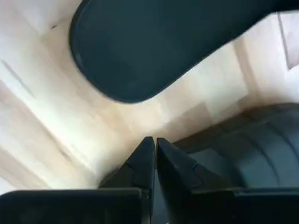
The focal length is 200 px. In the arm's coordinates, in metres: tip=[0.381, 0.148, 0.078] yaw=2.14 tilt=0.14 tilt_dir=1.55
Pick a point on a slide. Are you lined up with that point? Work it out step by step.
Slide: at (266, 149)
Spot straight below the gripper: (145, 105)
Error right in the image ~ 0.098 m
Error up in the image ~ -0.036 m
Image right, in the arm's axes = (cos(yaw), sin(yaw)) = (cos(2.14), sin(2.14)) = (-0.539, 0.842)
Image up, in the arm's axes = (-sin(yaw), cos(yaw)) = (-0.842, -0.539)
Move = error right * image right + error up * image up = 0.098 * (-0.539, 0.842) + (-0.036) * (-0.842, -0.539) = (-0.023, 0.102) m
Goal = tip + move = (0.381, 0.148) + (-0.023, 0.102) = (0.358, 0.250) m
Distance to move = sqrt((-0.023)**2 + 0.102**2) = 0.105 m
Lined up (within 0.02 m)? 0.105 >= 0.02, so no
